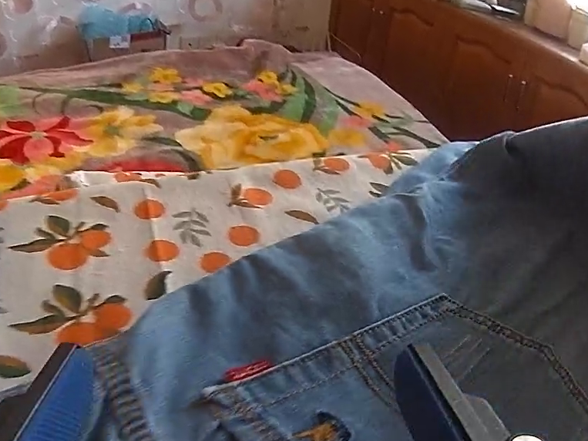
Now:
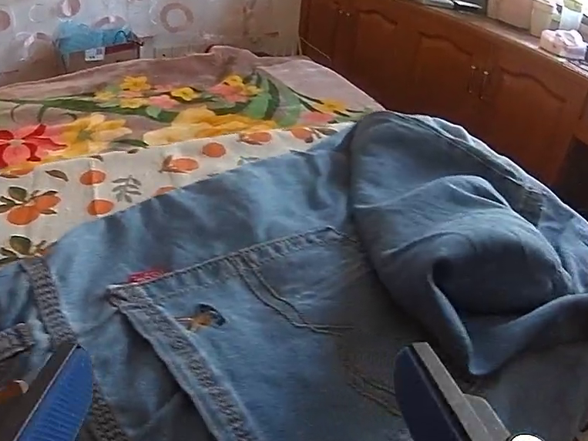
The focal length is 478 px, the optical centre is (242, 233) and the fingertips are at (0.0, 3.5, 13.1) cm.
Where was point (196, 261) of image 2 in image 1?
[304, 350]
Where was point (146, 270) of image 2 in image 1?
[245, 362]
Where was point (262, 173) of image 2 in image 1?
[364, 226]
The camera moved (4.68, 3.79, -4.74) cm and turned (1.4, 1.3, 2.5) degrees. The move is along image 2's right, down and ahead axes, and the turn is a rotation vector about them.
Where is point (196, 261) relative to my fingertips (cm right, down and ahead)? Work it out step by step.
Same point in image 1: (304, 350)
Lens distortion: small
With the camera's turn undone = (304, 350) rotated by (-1.4, -1.3, -2.5) degrees = (299, 360)
Disparity in x = 299 - 196 = 103 px
Pixels from centre = 299 - 242 = 57 px
Depth = (focal length * move right - pixels from centre * move ahead) / disparity = (478 * 4.68 - 57 * (-4.74)) / 103 = (2237.04 - (-270.18)) / 103 = 2507.22 / 103 = 24.3 cm
Right of the camera = (x - centre x) * depth / focal length = (196 - 242) * 24.3 / 478 = -2.3 cm
Down from the camera = (y - centre y) * depth / focal length = (261 - 233) * 24.3 / 478 = 1.4 cm
From the fingertips = (right, down, depth) - fingertips = (-2.3, 1.4, 24.3) - (0.0, 3.5, 13.1) = (-2.3, -2.1, 11.2) cm
If I closed now, would that point be between the fingertips? no
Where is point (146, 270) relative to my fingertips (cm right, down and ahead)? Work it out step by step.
Same point in image 1: (245, 362)
Lens distortion: small
With the camera's turn undone = (245, 362) rotated by (-1.4, -1.3, -2.5) degrees = (240, 375)
Disparity in y = 375 - 270 = 105 px
Pixels from centre = 375 - 233 = 142 px
Depth = (focal length * move down - pixels from centre * move ahead) / disparity = (478 * 3.79 - 142 * (-4.74)) / 105 = (1811.62 - (-673.08)) / 105 = 2484.7 / 105 = 23.7 cm
Right of the camera = (x - centre x) * depth / focal length = (146 - 242) * 23.7 / 478 = -4.8 cm
Down from the camera = (y - centre y) * depth / focal length = (270 - 233) * 23.7 / 478 = 1.8 cm
From the fingertips = (right, down, depth) - fingertips = (-4.8, 1.8, 23.7) - (0.0, 3.5, 13.1) = (-4.8, -1.7, 10.6) cm
If I closed now, would that point be between the fingertips? no
